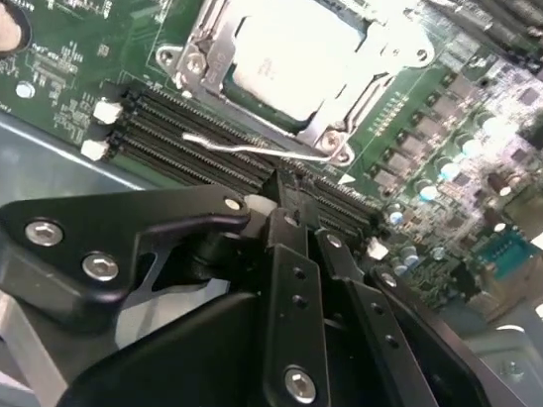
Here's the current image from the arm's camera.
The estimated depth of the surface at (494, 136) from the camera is 0.187 metres.
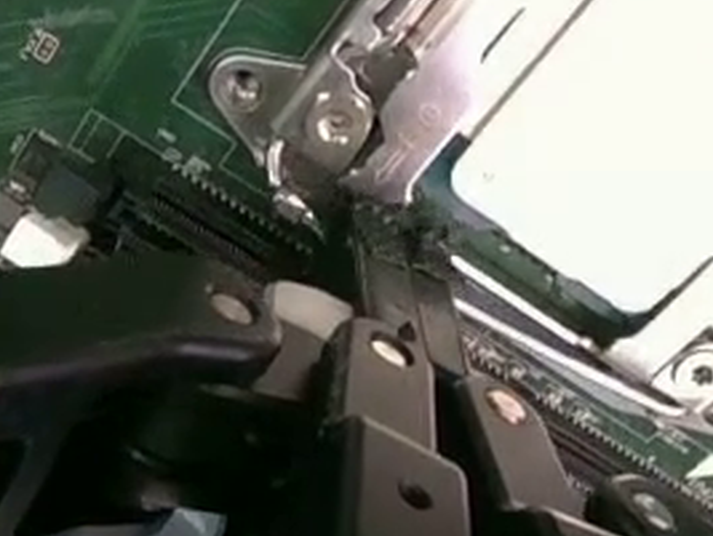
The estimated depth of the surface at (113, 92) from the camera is 0.148 metres.
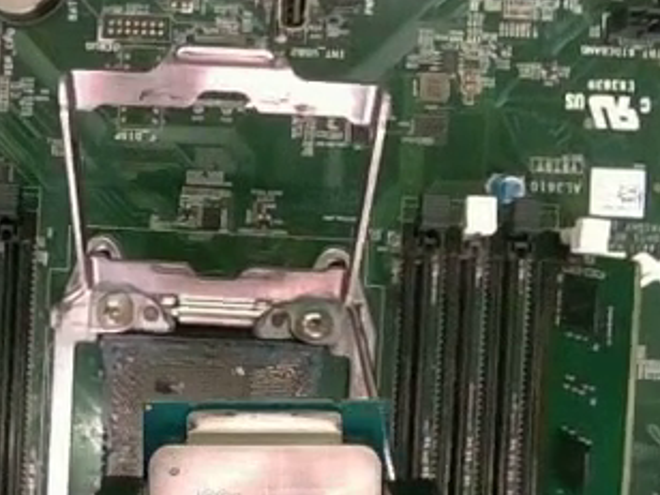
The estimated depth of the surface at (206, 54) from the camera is 0.196 metres.
